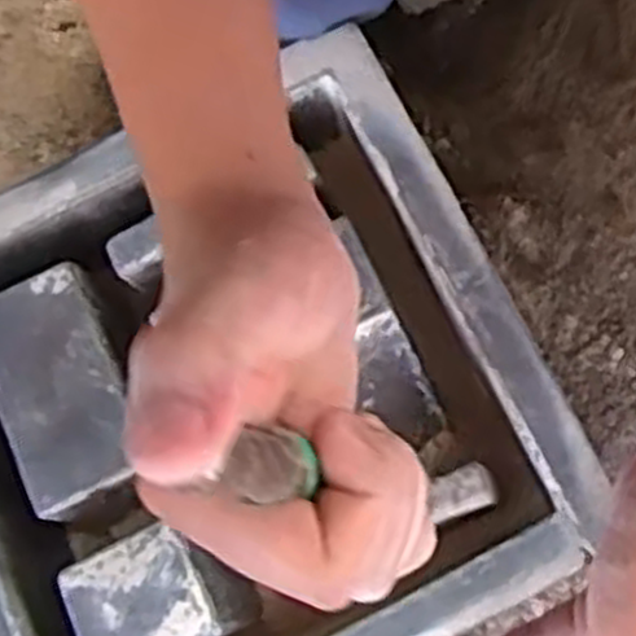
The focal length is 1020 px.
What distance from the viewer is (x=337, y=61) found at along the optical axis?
43.2cm

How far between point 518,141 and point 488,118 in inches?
0.81

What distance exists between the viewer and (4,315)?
43.5 cm

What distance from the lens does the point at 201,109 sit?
301 millimetres

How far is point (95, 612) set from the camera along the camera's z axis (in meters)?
0.40

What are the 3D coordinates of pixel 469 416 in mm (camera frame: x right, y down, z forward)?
(69, 44, 458)

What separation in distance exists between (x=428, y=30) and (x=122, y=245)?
0.772ft

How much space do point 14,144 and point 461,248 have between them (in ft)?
0.99

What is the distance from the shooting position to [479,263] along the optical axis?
39.8 cm

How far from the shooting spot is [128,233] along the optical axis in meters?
0.43

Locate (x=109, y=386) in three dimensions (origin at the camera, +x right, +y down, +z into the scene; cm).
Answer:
(-8.1, 2.6, 41.7)

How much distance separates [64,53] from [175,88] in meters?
0.33

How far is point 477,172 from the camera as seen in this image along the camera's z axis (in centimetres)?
52.7

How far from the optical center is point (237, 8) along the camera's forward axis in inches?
12.85

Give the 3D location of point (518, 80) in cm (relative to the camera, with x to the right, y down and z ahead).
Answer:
(10.9, -12.9, 54.0)

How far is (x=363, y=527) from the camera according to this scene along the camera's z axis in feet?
0.85
